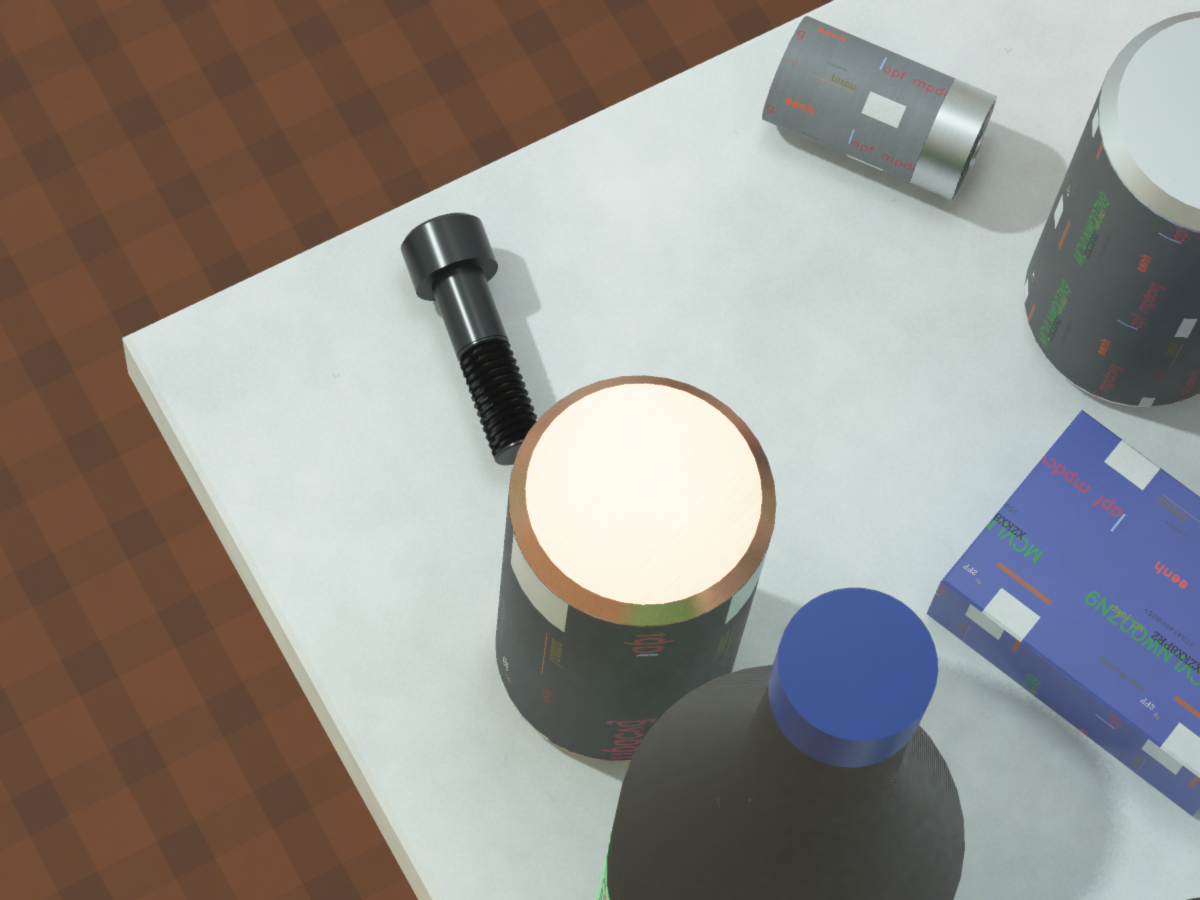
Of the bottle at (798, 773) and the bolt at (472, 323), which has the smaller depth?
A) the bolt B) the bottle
B
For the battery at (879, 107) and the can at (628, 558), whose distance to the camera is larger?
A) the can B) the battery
B
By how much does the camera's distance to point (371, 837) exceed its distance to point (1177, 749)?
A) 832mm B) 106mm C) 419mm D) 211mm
A
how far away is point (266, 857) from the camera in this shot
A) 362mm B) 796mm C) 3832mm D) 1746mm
D
